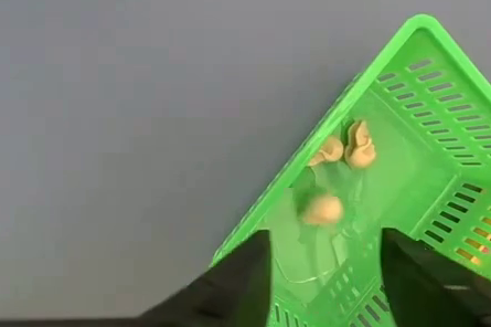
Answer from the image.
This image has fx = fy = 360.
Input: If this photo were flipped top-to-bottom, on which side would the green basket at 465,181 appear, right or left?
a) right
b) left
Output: a)
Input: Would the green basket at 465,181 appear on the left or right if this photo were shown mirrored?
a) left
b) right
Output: a)
